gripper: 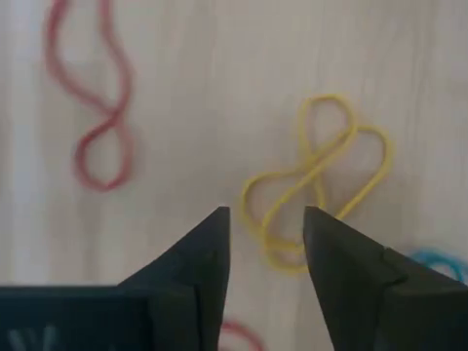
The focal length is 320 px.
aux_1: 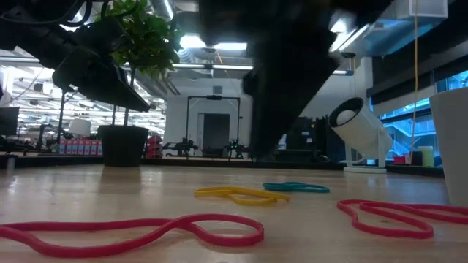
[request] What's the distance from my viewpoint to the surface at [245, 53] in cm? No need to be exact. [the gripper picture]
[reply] 14 cm
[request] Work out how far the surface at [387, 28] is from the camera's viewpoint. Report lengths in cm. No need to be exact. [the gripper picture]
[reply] 13 cm
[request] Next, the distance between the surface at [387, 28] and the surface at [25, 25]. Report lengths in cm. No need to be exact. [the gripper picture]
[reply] 16 cm
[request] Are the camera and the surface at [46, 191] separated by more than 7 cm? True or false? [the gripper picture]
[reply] true
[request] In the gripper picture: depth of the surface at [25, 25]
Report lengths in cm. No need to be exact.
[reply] 14 cm
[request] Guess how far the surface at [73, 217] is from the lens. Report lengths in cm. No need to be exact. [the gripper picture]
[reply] 15 cm
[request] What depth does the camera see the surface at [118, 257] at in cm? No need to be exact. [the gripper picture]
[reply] 15 cm
